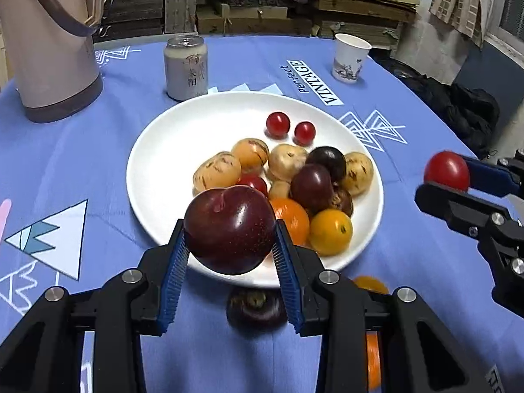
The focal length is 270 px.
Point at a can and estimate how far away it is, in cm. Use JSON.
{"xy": [185, 54], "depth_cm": 34.2}
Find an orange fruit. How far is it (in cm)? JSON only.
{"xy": [286, 209], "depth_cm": 19.8}
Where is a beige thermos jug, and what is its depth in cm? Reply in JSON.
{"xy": [48, 21], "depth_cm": 26.2}
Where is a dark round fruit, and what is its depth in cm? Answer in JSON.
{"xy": [327, 156], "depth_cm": 22.3}
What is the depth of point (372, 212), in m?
0.22
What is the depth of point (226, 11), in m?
1.20
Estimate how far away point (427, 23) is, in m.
1.16
